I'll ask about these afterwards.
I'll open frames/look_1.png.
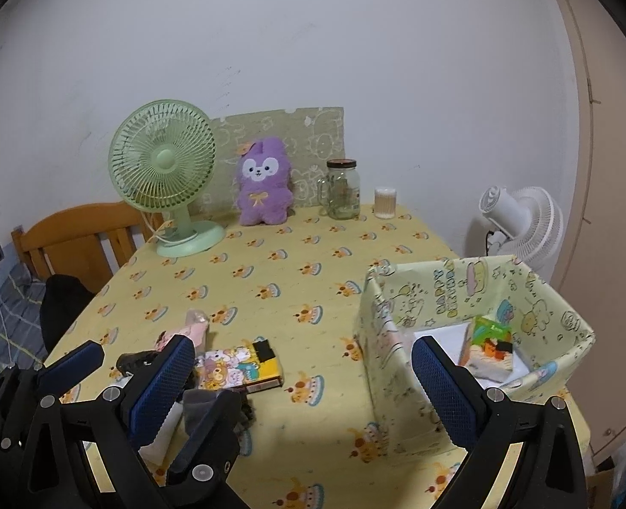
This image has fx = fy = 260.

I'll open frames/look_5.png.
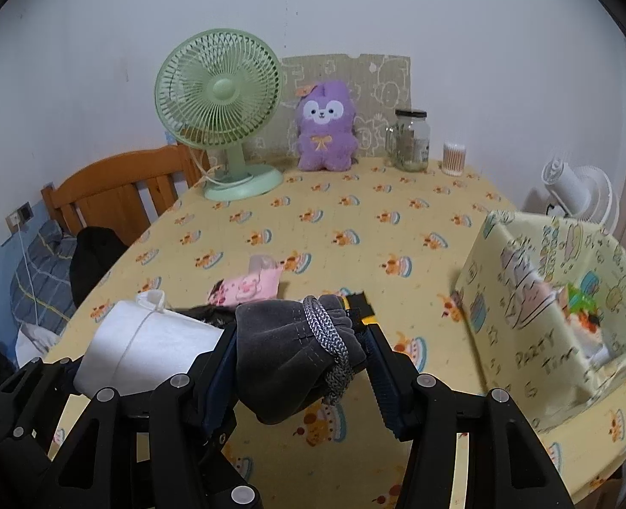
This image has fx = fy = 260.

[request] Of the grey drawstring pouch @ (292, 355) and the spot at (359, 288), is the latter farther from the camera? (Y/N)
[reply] Y
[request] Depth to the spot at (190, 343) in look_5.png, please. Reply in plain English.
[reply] Depth: 0.109 m.
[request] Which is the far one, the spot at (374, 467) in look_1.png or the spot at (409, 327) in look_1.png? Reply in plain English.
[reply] My answer is the spot at (409, 327) in look_1.png.
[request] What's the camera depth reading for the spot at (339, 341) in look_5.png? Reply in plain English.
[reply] That's 0.092 m.
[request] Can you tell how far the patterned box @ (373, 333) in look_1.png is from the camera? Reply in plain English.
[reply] I'd estimate 0.201 m.
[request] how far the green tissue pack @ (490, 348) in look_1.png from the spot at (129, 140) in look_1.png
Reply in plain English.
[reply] Close to 0.594 m.
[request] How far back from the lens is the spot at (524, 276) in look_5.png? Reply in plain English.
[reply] The camera is 0.120 m from the spot at (524, 276) in look_5.png.
